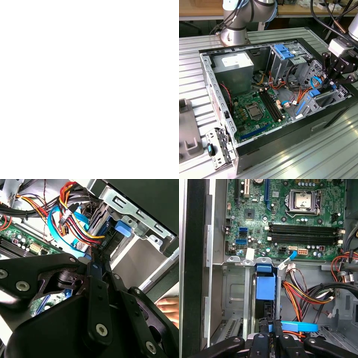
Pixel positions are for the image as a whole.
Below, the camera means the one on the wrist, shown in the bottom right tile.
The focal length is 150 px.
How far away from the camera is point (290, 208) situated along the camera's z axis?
0.304 meters

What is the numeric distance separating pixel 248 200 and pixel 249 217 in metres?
0.036

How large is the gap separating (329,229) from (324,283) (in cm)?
11.5

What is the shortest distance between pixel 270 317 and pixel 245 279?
5.3 centimetres

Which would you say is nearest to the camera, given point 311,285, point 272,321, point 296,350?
point 296,350

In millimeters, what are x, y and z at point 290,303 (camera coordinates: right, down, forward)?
(47, 76, 321)

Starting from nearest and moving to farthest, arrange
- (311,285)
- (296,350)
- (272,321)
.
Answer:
(296,350) < (272,321) < (311,285)

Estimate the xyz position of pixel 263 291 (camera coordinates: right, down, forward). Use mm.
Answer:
(-5, 25, 166)

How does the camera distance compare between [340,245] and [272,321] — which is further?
[340,245]

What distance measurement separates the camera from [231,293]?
31.4 centimetres

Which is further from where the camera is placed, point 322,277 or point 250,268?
point 322,277

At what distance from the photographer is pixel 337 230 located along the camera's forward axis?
30.1 cm

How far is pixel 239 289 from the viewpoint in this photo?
1.036 feet

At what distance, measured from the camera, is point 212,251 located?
0.501ft

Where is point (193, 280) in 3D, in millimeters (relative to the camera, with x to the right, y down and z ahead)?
(-76, 12, 144)

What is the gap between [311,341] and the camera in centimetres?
10.6

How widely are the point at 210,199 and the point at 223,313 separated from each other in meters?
0.235

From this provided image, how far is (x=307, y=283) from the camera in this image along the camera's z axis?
0.323 m

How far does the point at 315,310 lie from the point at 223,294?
202mm

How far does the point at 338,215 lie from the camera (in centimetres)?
30.9

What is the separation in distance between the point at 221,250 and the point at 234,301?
11.2cm

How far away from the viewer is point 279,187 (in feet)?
1.008

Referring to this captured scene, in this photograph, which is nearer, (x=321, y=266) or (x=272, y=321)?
(x=272, y=321)
